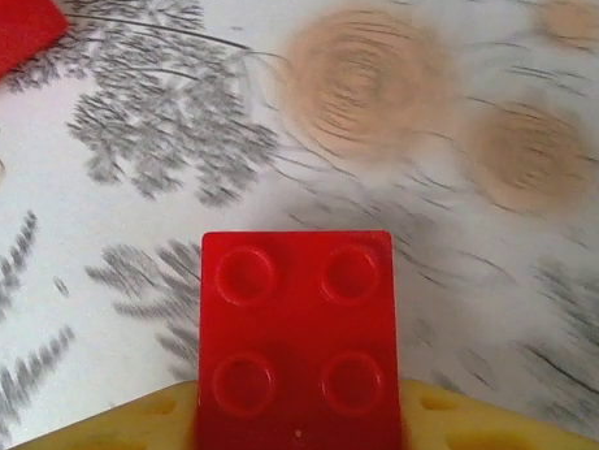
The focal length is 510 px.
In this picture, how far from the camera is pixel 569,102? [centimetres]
12.0 centimetres

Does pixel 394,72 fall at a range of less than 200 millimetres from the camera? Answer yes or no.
Yes

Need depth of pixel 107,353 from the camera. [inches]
4.3 inches

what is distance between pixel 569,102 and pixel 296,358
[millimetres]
91 millimetres

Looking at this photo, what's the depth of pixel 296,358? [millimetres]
80 millimetres

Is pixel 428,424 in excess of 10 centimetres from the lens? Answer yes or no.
No

